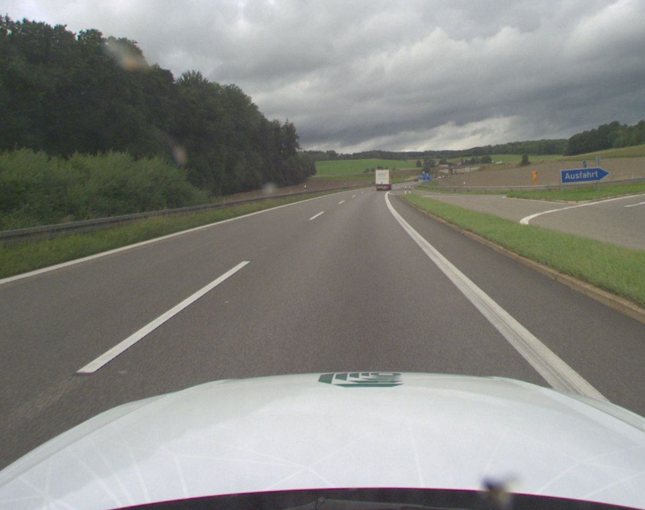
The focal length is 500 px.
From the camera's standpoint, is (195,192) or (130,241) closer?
(130,241)

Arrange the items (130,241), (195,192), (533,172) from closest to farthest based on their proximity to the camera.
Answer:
(130,241)
(195,192)
(533,172)

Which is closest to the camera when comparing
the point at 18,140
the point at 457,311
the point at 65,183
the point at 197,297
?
the point at 457,311

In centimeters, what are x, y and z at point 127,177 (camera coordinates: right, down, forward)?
(-697, -281, 1849)

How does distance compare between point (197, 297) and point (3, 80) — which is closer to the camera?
point (197, 297)

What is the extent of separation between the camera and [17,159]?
1401 cm

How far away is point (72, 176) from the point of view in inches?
671

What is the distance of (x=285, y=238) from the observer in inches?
576

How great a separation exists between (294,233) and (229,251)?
4233mm

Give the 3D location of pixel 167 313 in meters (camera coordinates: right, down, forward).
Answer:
(-1.84, 0.66, 6.39)

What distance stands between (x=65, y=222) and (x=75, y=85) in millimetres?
77041

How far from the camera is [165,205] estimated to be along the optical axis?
19.4m

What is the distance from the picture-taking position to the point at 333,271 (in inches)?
353

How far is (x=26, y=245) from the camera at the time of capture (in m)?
10.7

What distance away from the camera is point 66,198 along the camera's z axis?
14372mm

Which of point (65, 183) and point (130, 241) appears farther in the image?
point (65, 183)

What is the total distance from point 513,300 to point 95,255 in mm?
9652

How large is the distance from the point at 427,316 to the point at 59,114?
290 ft

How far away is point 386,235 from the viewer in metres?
15.0

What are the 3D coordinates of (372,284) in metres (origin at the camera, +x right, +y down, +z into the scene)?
(0.77, 0.41, 7.75)

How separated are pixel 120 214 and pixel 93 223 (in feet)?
11.9

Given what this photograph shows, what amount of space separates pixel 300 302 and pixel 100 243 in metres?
8.39

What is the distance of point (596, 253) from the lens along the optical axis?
316 inches
